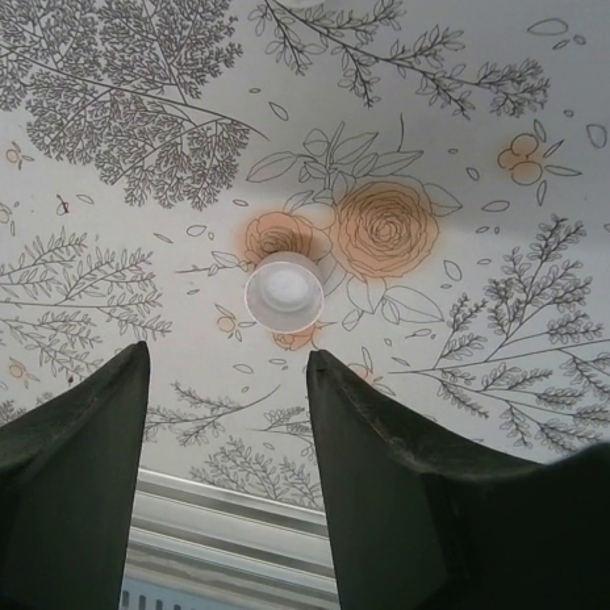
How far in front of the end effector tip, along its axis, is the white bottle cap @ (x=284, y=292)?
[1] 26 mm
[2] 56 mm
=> 2
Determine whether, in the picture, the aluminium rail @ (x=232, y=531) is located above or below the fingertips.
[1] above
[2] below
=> 2
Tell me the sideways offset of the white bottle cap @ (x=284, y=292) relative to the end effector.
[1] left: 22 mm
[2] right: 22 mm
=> 2
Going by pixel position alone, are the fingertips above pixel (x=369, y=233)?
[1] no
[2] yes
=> 1
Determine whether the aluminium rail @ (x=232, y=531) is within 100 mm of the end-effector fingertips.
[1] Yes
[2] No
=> 2
